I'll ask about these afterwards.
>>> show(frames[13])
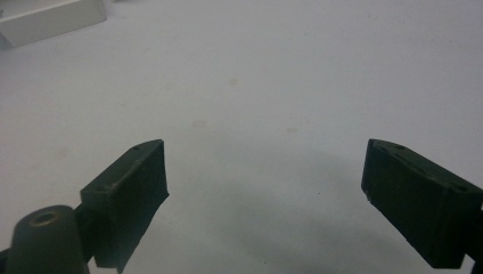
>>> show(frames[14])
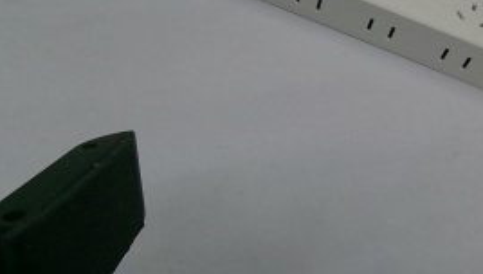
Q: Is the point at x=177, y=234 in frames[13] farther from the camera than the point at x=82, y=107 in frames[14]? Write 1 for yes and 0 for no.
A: 0
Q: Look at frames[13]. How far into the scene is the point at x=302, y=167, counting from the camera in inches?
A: Approx. 5 inches.
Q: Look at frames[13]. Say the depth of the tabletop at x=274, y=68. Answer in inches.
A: Approx. 7 inches.
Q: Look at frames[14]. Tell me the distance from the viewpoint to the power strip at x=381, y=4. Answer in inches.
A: Approx. 8 inches.
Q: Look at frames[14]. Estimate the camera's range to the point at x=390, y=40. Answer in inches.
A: Approx. 8 inches.
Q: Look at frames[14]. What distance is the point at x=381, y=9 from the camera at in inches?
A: Approx. 8 inches.
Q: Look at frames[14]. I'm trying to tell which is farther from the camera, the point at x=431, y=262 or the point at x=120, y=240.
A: The point at x=431, y=262.
